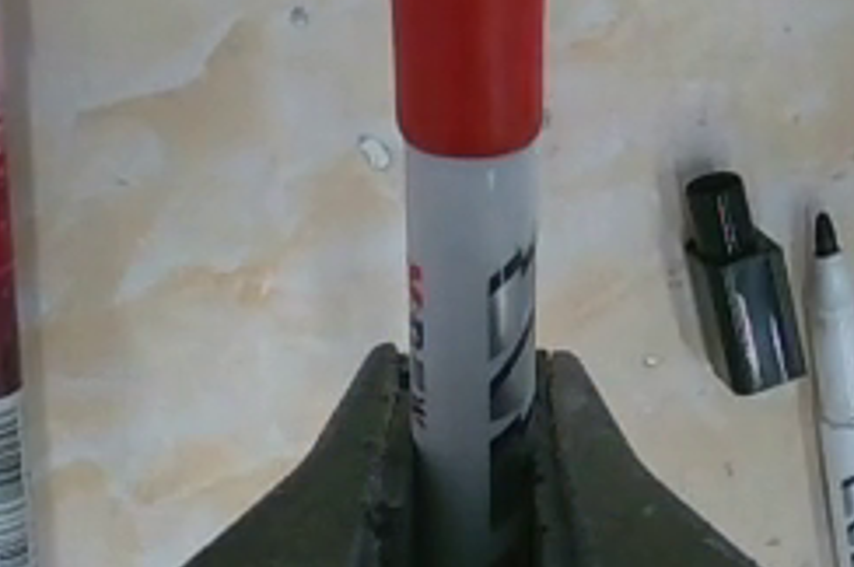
Based on the photo, the length of the black cap near column 743, row 288 is estimated at 3.5 cm.
Along the camera's viewing axis, the black cap near column 743, row 288 is 20.6 cm out.
A grasp on the black cap near column 743, row 288 requires a jaw opening of about 1.4 cm.
